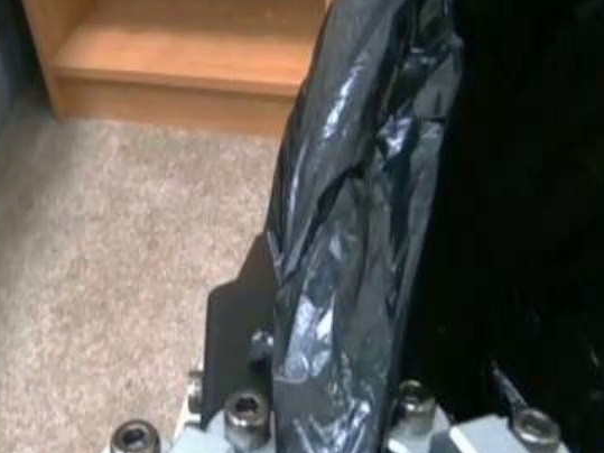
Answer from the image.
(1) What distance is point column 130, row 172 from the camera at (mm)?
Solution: I'd estimate 668 millimetres.
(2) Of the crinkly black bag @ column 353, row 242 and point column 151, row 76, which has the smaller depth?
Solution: The crinkly black bag @ column 353, row 242, by the look of it.
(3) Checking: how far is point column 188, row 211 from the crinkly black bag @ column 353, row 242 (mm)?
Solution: About 540 millimetres.
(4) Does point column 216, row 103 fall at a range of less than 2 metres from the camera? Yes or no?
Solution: Yes
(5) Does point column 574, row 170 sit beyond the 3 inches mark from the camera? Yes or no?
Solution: Yes
